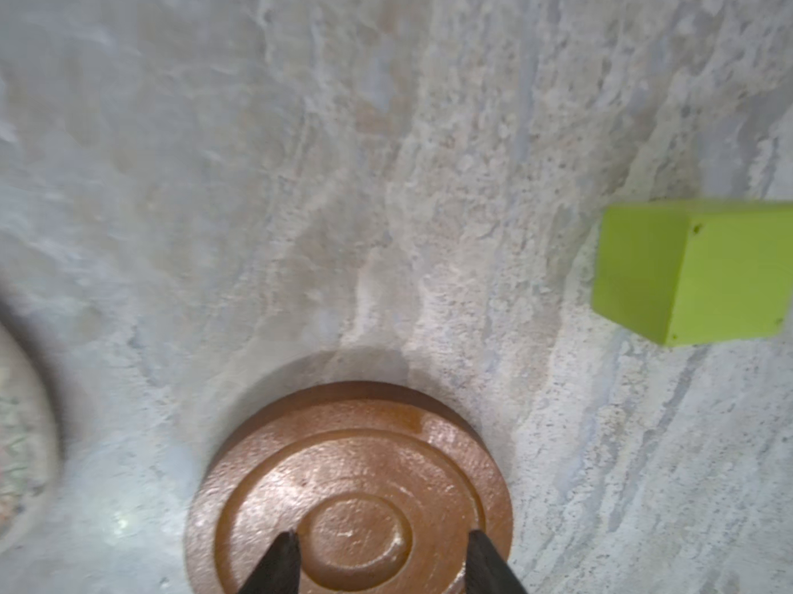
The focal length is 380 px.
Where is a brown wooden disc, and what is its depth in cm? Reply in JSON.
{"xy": [356, 464], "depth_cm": 11.9}
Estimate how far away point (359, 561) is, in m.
0.132
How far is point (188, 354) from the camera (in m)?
0.115
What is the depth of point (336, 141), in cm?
10.1
